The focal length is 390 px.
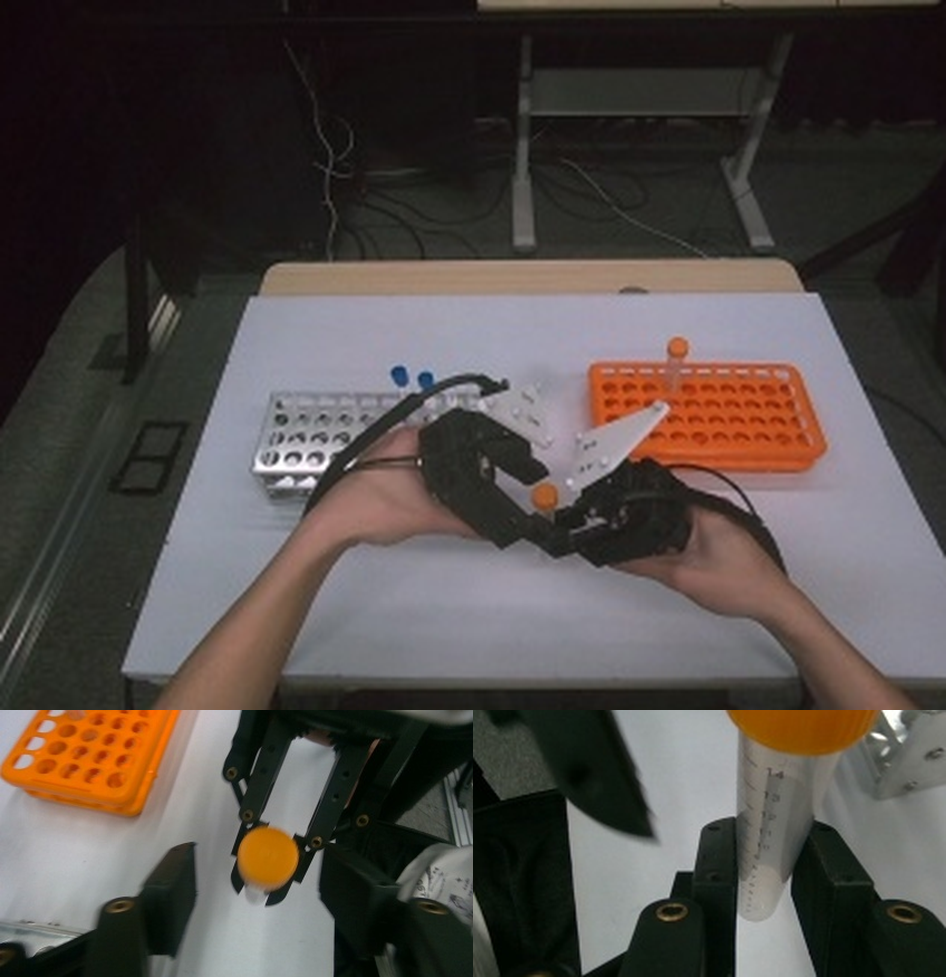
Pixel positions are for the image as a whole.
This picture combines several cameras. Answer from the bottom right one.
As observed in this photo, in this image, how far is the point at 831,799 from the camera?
0.701 feet

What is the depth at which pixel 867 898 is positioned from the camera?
0.069 meters

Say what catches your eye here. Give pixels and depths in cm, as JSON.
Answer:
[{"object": "orange screw cap", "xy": [795, 746], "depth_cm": 4.0}]

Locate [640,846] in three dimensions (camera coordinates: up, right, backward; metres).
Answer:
(-0.001, -0.038, -0.217)

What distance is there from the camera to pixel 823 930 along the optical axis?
76 millimetres

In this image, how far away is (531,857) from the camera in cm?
33.9

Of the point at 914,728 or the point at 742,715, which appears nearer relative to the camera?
the point at 742,715

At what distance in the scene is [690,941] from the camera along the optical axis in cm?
6.1

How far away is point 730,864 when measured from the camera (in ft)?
0.260

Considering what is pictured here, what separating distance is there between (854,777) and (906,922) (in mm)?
171

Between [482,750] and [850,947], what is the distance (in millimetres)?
1253

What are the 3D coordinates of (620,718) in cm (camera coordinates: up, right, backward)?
(8.1, -5.7, -25.1)

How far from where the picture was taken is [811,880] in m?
0.083

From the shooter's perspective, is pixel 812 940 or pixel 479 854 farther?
pixel 479 854

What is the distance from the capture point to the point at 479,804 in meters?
0.486

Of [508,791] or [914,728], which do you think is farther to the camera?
[508,791]

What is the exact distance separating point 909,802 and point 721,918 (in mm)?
175

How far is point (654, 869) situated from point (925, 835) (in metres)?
0.144
